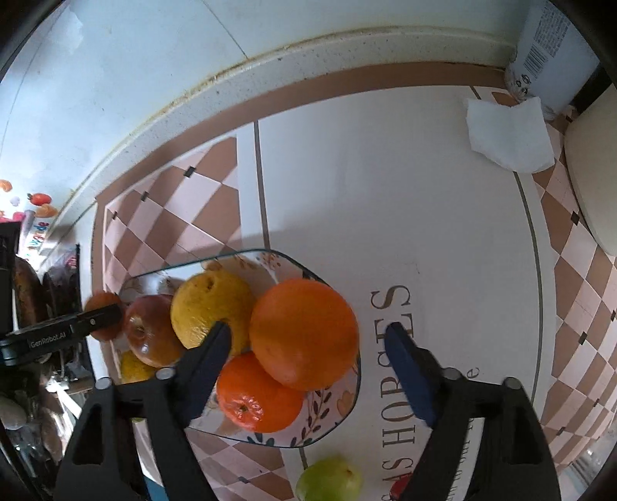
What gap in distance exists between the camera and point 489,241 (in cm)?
14.2

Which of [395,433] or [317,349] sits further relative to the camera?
[395,433]

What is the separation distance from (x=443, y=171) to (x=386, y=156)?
0.157ft

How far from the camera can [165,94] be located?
0.564 feet

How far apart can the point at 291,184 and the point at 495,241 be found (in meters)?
0.171

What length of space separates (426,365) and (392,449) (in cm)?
15.1

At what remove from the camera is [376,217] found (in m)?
0.168

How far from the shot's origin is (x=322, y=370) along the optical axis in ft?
0.366

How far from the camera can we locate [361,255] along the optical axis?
0.556 ft

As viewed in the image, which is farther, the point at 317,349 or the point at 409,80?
the point at 409,80

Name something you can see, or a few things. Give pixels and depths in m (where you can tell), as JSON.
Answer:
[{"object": "can", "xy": [548, 50]}, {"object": "folded tissue", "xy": [505, 135]}, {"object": "bright orange", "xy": [305, 333], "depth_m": 0.110}, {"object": "small orange", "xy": [257, 397], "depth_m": 0.127}, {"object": "red apple", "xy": [152, 332], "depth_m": 0.147}]

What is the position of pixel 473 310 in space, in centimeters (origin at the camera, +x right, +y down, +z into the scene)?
(12.5, 3.7, 14.3)

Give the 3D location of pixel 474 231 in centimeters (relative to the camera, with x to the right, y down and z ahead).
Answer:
(12.7, -2.3, 14.6)

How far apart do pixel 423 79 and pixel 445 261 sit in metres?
0.177

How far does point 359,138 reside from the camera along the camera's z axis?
6.86 inches

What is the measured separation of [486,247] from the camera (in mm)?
142

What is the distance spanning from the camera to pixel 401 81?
0.540 feet

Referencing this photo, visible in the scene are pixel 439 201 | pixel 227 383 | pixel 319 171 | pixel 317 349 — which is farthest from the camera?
pixel 319 171
